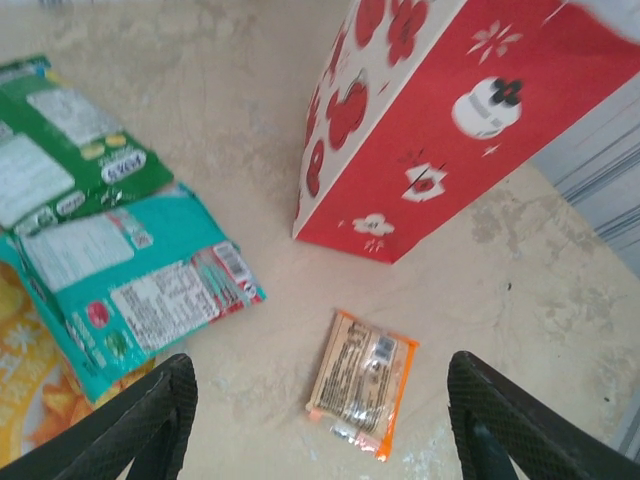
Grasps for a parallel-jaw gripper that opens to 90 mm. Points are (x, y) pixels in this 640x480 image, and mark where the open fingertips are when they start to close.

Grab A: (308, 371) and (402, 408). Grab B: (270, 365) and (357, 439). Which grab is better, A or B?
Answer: A

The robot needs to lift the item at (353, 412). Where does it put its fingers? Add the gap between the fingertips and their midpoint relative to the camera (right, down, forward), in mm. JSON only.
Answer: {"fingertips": [[313, 352], [406, 396]], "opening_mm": 90, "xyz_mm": [38, 117, 331]}

